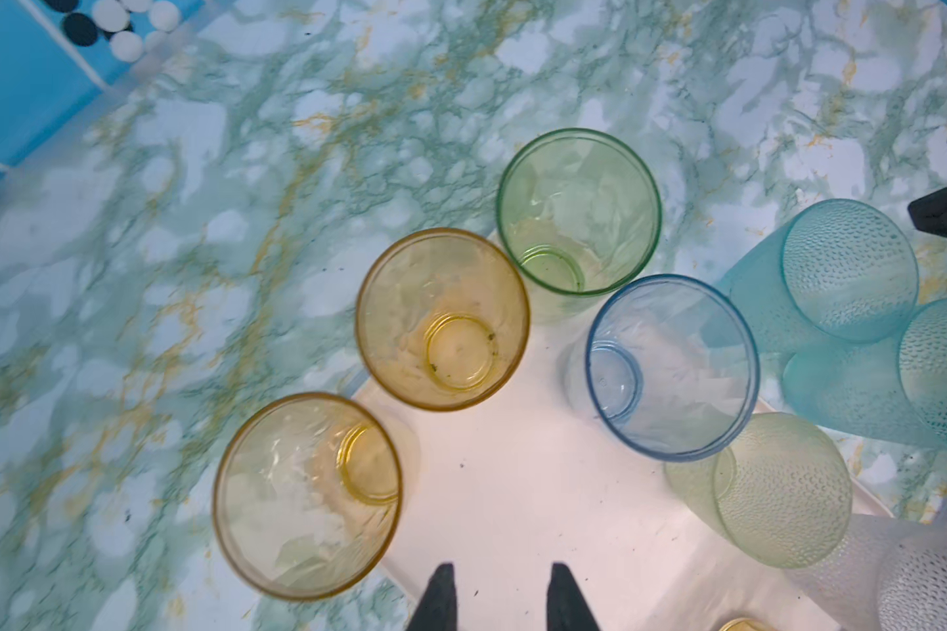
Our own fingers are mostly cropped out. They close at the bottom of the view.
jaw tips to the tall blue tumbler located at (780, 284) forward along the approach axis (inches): 7
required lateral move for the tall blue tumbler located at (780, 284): right
